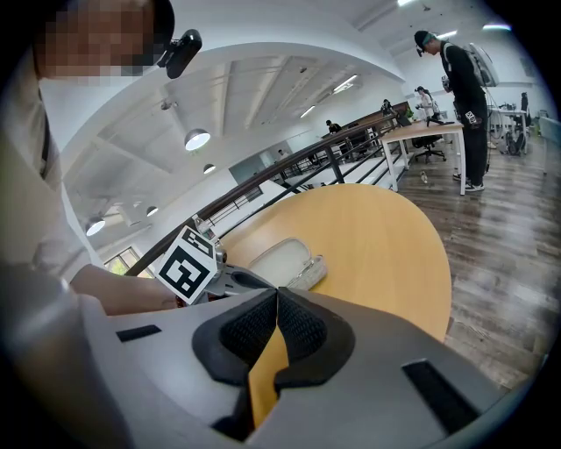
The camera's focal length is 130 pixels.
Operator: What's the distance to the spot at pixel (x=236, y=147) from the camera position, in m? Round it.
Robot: Approx. 5.54 metres.
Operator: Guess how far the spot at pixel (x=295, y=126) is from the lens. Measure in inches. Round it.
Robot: Approx. 248 inches.
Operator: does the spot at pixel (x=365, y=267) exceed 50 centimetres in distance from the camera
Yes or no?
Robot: No.
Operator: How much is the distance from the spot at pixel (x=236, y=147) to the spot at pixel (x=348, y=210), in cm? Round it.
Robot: Approx. 657 centimetres.
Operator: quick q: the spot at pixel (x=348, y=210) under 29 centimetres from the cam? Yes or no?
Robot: No.
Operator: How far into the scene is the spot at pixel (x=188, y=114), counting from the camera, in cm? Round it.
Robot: Approx. 272 centimetres.
